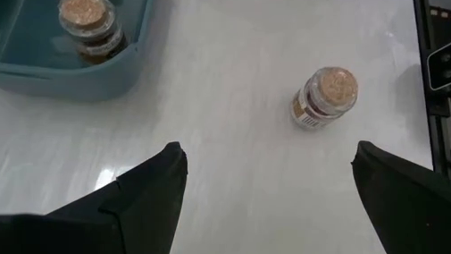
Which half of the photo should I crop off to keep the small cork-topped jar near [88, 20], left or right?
Right

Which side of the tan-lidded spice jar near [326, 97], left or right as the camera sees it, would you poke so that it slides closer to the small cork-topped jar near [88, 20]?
Right

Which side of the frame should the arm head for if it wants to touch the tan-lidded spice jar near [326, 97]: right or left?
Right

